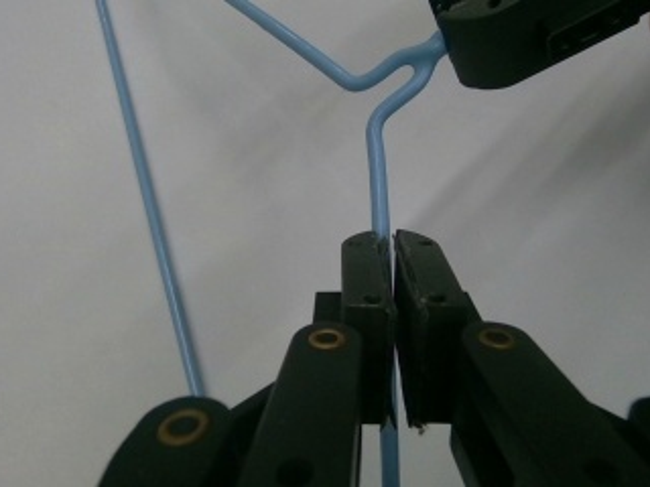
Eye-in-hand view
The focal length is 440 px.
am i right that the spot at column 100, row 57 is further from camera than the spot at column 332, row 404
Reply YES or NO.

YES

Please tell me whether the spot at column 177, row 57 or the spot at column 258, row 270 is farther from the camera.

spot at column 177, row 57

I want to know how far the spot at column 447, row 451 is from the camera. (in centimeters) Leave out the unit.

14.4

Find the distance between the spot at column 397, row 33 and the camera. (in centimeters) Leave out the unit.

20.9

